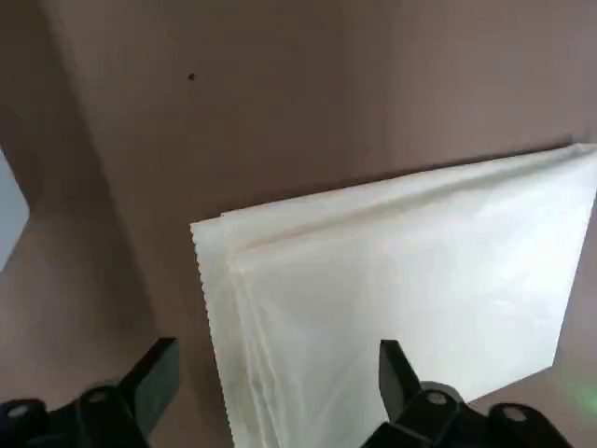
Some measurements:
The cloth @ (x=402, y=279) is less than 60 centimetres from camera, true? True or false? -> True
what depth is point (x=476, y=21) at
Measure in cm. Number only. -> 24.9
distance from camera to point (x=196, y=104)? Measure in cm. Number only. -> 20.2
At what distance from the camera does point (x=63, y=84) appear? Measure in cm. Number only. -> 17.3
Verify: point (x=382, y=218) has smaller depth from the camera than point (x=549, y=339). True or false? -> True
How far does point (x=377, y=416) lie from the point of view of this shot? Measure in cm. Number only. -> 32.8
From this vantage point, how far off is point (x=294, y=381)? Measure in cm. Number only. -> 27.9
